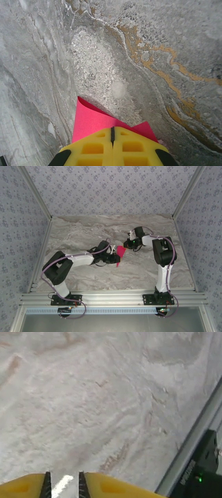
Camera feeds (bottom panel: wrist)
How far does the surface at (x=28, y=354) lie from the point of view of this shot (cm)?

16.6

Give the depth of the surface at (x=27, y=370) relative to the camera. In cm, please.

16.7

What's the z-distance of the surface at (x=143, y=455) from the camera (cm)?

30.8

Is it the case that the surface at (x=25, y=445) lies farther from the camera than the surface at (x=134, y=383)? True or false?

false

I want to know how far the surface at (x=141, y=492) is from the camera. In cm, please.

8.0

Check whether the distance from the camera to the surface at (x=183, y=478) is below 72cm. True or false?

true

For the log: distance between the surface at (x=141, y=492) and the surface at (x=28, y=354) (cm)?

11.4

